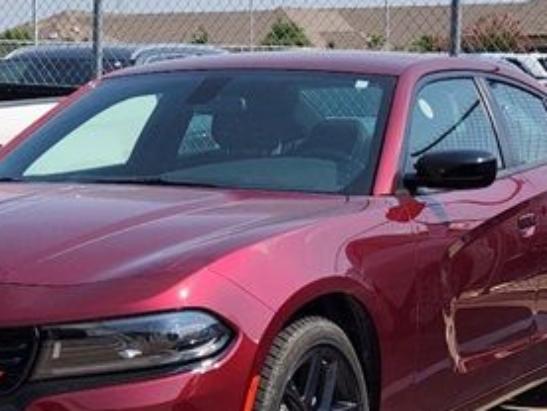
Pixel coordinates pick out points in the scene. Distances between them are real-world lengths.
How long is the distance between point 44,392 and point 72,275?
34 cm

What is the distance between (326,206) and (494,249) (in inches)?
36.4

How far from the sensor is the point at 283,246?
425 centimetres

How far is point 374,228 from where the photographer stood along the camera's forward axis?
4.67 metres

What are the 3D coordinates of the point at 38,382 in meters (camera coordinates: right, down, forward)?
(-0.59, 0.44, 3.77)

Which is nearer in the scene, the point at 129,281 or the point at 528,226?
the point at 129,281

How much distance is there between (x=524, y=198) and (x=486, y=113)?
381 millimetres

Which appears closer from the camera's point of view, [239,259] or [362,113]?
[239,259]

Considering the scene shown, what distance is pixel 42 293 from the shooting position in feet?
12.7

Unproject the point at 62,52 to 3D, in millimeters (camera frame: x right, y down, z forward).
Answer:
(-2068, -1498, 14826)

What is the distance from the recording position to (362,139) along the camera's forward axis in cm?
509

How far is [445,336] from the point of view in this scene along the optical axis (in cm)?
504

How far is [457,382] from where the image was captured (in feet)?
16.9

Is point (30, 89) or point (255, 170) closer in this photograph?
point (255, 170)

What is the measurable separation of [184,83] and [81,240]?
4.83ft

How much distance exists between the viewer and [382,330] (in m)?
4.63

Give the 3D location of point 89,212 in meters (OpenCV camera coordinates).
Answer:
(-0.55, 0.02, 4.52)

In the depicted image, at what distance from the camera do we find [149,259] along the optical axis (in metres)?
4.02

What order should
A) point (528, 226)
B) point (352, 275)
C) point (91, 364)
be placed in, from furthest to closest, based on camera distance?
point (528, 226), point (352, 275), point (91, 364)

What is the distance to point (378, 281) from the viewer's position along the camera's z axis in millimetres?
4606

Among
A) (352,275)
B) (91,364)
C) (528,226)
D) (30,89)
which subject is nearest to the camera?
(91,364)

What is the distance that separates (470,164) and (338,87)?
2.20 ft

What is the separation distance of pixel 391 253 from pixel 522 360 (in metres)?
1.20
